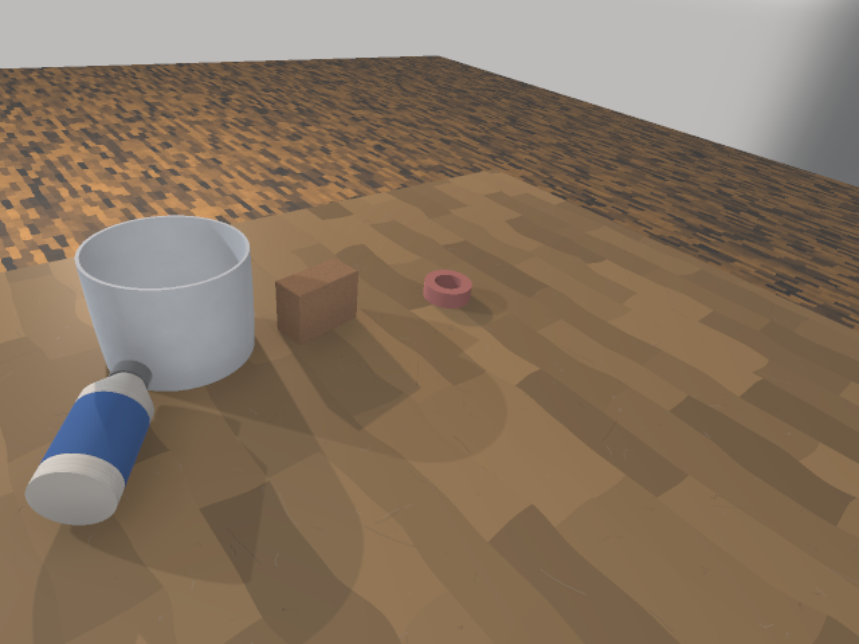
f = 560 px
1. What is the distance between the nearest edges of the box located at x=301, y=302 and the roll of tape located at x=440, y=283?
about 9.0 cm
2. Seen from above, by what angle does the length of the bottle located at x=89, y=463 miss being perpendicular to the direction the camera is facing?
about 83 deg
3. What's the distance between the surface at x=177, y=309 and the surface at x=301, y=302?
about 11.6 cm
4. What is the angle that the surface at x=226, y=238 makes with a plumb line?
about 0 deg
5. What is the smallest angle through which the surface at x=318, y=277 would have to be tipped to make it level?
about 0 deg
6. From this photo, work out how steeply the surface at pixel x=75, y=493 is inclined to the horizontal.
about 90 deg
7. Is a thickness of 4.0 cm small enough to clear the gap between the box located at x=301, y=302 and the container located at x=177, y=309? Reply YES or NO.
NO
